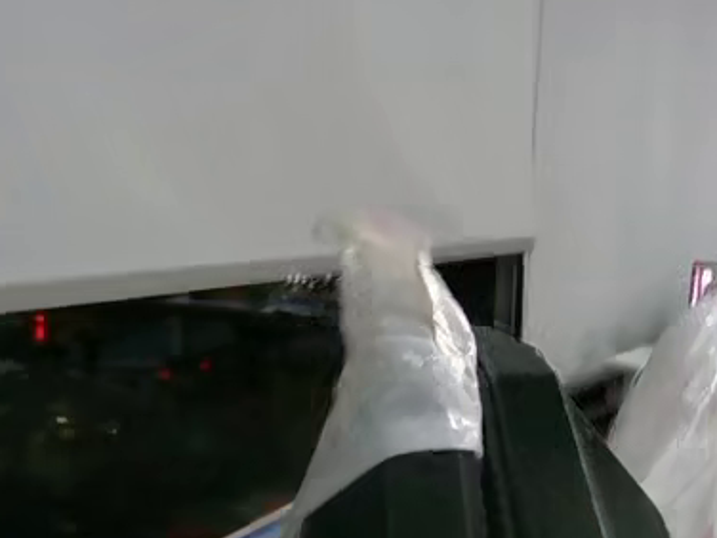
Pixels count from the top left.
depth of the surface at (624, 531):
6.1 centimetres
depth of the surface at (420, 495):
6.2 centimetres
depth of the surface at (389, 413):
7.2 centimetres
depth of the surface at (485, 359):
8.1 centimetres
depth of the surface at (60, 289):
78.9 centimetres
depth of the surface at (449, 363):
7.9 centimetres
